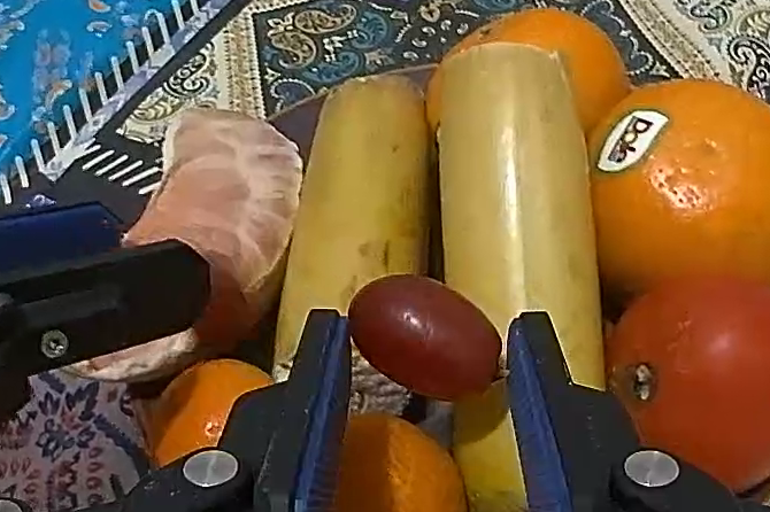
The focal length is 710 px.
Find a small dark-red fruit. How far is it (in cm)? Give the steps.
Pixel: (426, 351)
Opposite edges: (398, 383), (454, 290)
Size in pixels = sqrt((454 - 398)^2 + (383 - 290)^2) = 109 px
Physical size ≈ 1.8 cm
Distance from the camera = focal length * physical size / size in pixels = 710 * 1.8 / 109 = 11.7 cm
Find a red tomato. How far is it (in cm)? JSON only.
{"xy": [720, 374], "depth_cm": 12.5}
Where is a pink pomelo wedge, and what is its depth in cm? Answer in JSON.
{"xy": [225, 208], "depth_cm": 19.2}
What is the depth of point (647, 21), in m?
0.281
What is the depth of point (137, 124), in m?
0.278
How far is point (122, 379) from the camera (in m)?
0.153
